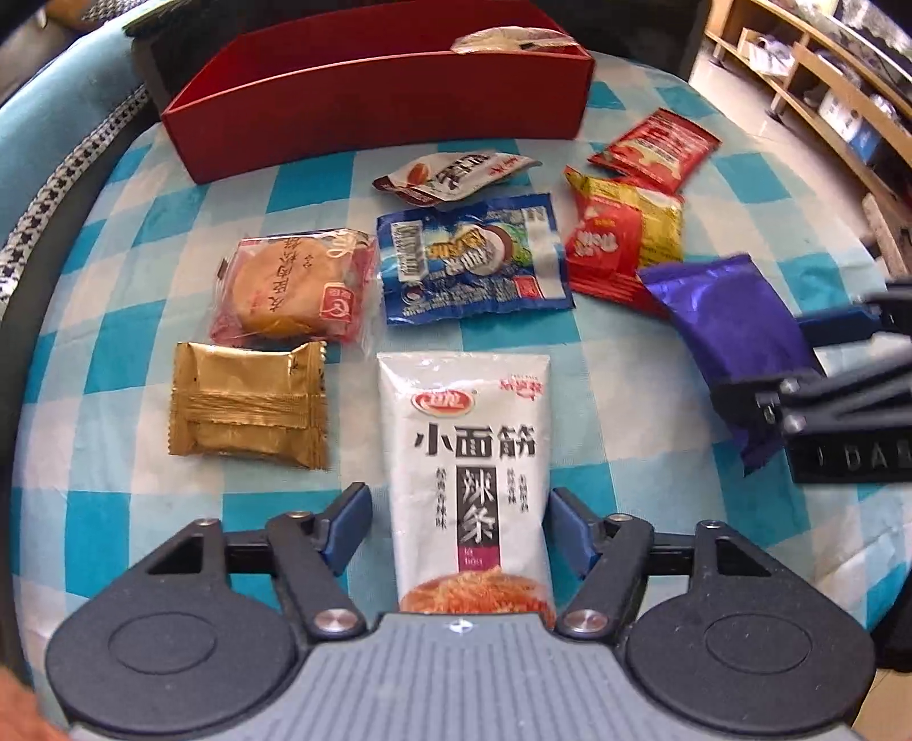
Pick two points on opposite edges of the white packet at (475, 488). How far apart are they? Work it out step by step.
Real size ≈ 5.2 cm
Edge pixels: (389, 490), (547, 487)
Size in pixels = √((547 − 389)² + (490 − 487)²) = 158 px
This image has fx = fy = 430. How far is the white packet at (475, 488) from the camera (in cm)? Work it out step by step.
Distance = focal length × real size / size in pixels = 430 × 5.2 / 158 = 14.2 cm
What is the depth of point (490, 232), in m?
0.20
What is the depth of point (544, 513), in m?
0.14
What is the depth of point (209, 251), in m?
0.21
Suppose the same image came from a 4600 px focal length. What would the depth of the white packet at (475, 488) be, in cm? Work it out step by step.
Distance = focal length × real size / size in pixels = 4600 × 5.2 / 158 = 151.4 cm
